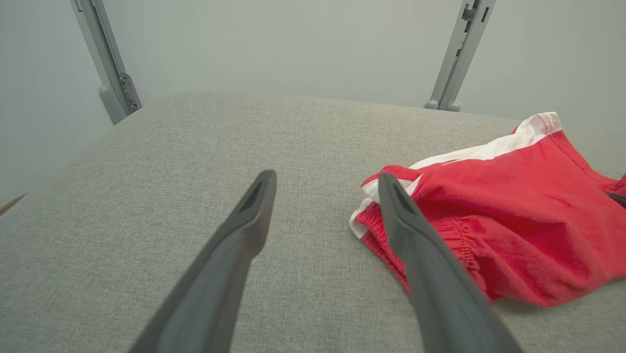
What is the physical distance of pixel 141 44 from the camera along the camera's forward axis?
74.7 cm

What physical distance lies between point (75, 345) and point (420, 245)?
212 millimetres

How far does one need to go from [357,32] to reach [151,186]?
64.8cm

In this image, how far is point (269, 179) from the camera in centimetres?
9.8

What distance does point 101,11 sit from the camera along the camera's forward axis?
26.94 inches

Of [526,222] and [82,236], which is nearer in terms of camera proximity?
[526,222]

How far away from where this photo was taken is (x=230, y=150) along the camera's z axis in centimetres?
29.5

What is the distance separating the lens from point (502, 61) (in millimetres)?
674

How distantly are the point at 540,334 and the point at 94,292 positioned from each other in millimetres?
306

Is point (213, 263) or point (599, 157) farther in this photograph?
point (599, 157)

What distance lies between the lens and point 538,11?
58.8 centimetres

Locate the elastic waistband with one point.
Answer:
(444, 238)

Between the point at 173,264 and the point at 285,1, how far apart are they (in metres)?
0.691

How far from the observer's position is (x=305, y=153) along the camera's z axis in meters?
0.294

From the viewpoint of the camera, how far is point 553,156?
0.272 m

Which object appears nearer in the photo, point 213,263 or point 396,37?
point 213,263

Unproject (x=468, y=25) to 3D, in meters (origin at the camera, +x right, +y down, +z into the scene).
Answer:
(0.414, -0.402, 0.643)

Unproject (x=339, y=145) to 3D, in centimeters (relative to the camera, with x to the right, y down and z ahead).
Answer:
(3.2, -3.7, 30.7)
